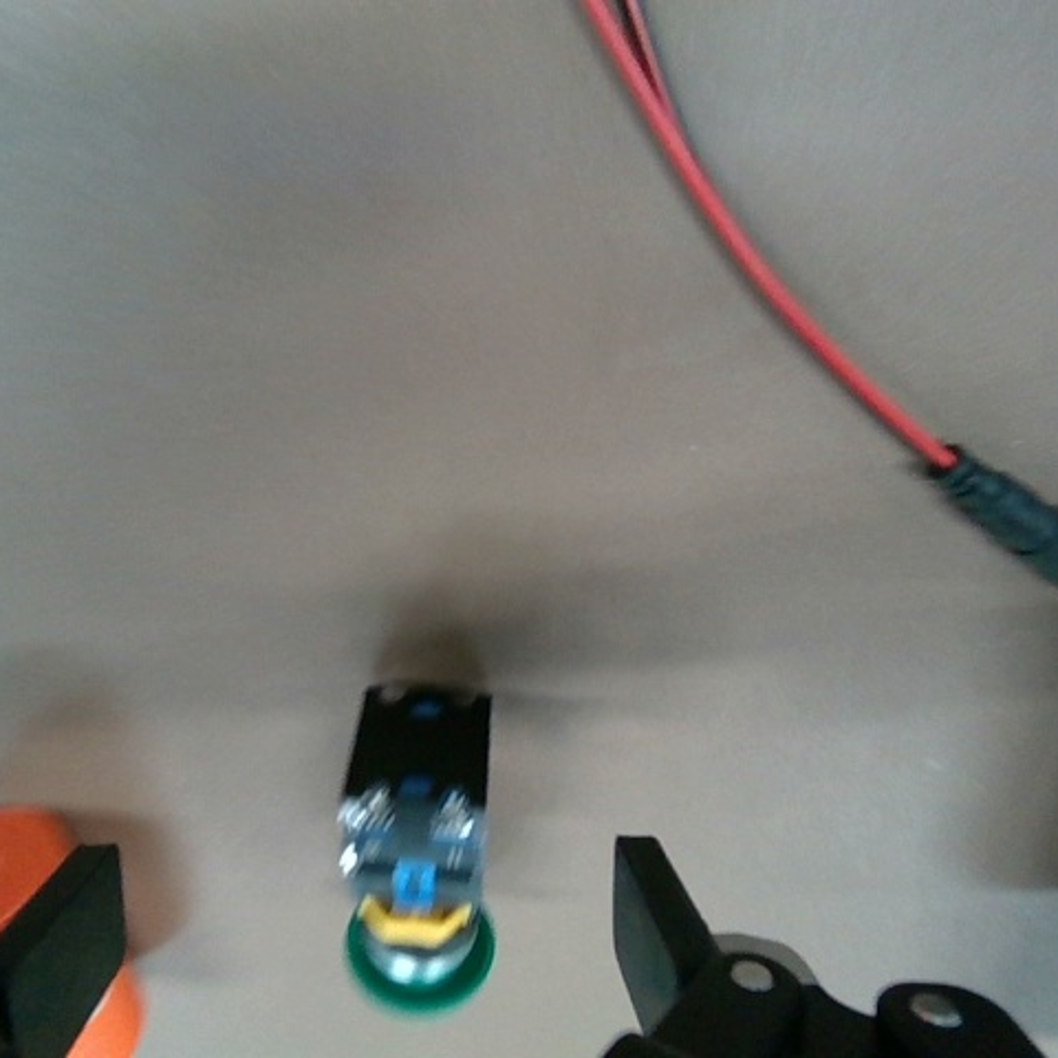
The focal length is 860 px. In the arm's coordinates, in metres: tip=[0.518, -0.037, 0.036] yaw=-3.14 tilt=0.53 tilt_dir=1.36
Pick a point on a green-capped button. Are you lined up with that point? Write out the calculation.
Green-capped button: at (419, 849)
Going straight down, the gripper lands at: (379, 823)
Error right in the image ≈ 0.008 m
Error up in the image ≈ -0.006 m
Image right, in the arm's axes = (cos(yaw), sin(yaw)) = (cos(-3.14), sin(-3.14)) = (-1.000, -0.002)
Image up, in the arm's axes = (-sin(yaw), cos(yaw)) = (0.002, -1.000)
Move = error right × image right + error up × image up = 0.008 × (-1.000, -0.002) + (-0.006) × (0.002, -1.000) = (-0.008, 0.006) m
Target = tip + move = (0.518, -0.037) + (-0.008, 0.006) = (0.510, -0.031) m
Length of the move = √((-0.008)² + 0.006²) = 0.010 m
Lined up (within 0.02 m)? 0.010 < 0.02, so yes
